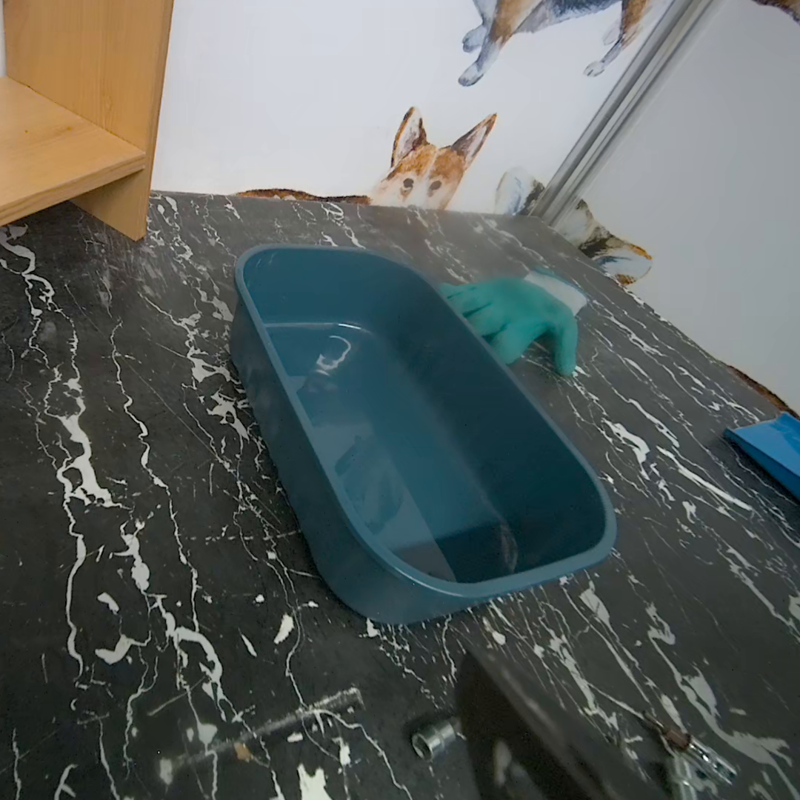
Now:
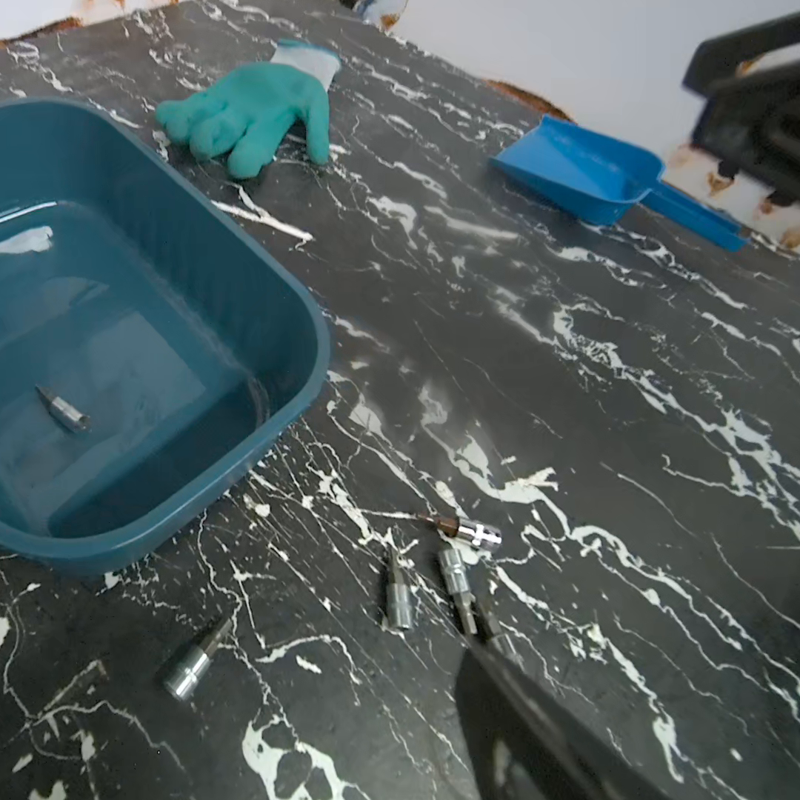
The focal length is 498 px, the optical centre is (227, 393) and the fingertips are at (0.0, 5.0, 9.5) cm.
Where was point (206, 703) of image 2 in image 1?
[442, 775]
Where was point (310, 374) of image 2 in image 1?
[594, 545]
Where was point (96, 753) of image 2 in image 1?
[351, 764]
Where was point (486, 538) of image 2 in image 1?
[715, 770]
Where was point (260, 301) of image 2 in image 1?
[538, 466]
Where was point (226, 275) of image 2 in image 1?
[507, 433]
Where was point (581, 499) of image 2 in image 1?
out of view
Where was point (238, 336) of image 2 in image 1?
[496, 484]
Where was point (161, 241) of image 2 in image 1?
[444, 385]
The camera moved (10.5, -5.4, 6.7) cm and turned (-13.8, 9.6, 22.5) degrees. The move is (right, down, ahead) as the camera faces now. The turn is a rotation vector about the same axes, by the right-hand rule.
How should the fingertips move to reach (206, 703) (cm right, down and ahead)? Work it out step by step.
In image 1: (442, 775)
Lens distortion: small
With the camera's turn undone = (442, 775) rotated by (13.8, -9.6, -22.5) degrees = (416, 523)
Parallax in x = 416 - 206 = 210 px
Pixels from centre = 416 - 227 = 189 px
Depth = (focal length · move right - pixels from centre · move ahead) / parallax = (498 · 10.5 - 189 · 6.7) / 210 = (5229 - 1266.3) / 210 = 3962.7 / 210 = 18.9 cm
Right of the camera ≈ -0.8 cm
Down from the camera ≈ 11.1 cm
Offset = (right, down, depth) - fingertips = (-0.8, 11.1, 18.9) - (0.0, 5.0, 9.5) = (-0.8, 6.1, 9.4) cm
Is that point where the fingertips would close? no
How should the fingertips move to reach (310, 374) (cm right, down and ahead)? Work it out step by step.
In image 1: (594, 545)
Lens distortion: small
With the camera's turn undone = (594, 545) rotated by (13.8, -9.6, -22.5) degrees = (481, 296)
Parallax in x = 481 - 310 = 171 px
Pixels from centre = 481 - 227 = 254 px
Depth = (focal length · move right - pixels from centre · move ahead) / parallax = (498 · 10.5 - 254 · 6.7) / 171 = (5229 - 1701.8) / 171 = 3527.2 / 171 = 20.6 cm
Right of the camera = (x - centre x) · depth / focal length = (310 - 227) · 20.6 / 498 = 3.4 cm
Down from the camera = (y - centre y) · depth / focal length = (374 - 393) · 20.6 / 498 = -0.8 cm
Offset = (right, down, depth) - fingertips = (3.4, -0.8, 20.6) - (0.0, 5.0, 9.5) = (3.4, -5.8, 11.1) cm
Is that point where the fingertips would close? no
